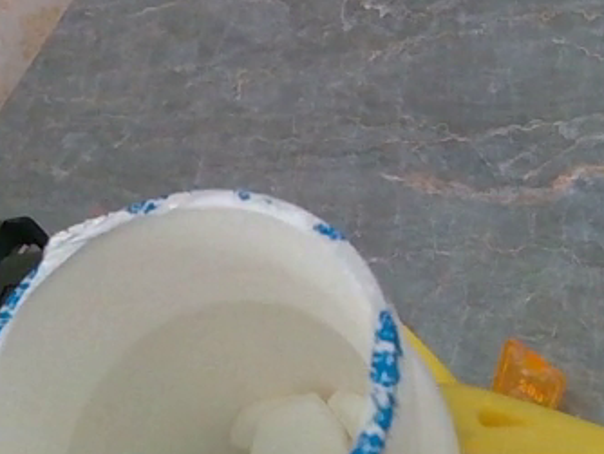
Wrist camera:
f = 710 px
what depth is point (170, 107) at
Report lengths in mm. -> Approximately 505 millimetres.
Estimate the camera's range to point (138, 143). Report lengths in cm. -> The camera is 50.9 centimetres from point (138, 143).
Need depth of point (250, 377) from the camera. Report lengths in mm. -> About 80 millimetres.
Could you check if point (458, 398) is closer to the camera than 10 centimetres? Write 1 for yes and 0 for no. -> 1
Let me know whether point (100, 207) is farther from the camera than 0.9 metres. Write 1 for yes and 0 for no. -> 0
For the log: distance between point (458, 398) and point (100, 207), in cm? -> Just about 45.3 centimetres.
